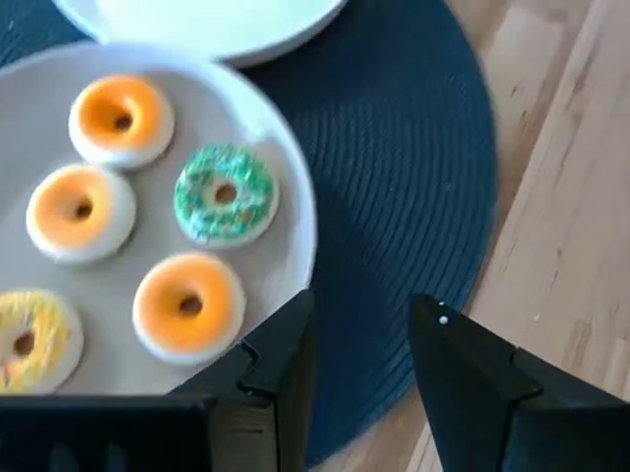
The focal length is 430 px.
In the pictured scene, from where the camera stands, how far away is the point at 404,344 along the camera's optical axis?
0.202 metres

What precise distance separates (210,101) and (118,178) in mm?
60

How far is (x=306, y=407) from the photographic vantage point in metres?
0.087

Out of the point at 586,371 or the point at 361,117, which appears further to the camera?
the point at 361,117

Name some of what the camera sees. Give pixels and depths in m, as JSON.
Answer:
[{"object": "dark round mat", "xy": [421, 197], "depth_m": 0.221}]

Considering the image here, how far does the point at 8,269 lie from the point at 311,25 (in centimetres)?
19.7

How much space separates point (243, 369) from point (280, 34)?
0.747ft

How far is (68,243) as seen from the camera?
0.645 ft

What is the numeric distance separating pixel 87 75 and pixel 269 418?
227mm

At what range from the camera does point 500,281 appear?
20.9 cm

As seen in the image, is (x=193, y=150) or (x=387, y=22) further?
(x=387, y=22)

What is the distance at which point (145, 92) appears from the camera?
21.5 cm

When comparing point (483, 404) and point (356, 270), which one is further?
point (356, 270)

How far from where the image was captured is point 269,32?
248 mm

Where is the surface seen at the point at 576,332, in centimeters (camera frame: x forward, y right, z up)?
(20.0, 12.8, -4.7)

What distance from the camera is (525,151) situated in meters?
0.227

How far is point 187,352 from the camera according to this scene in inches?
7.08

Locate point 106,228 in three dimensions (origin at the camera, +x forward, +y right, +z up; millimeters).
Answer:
(200, -96, 3)
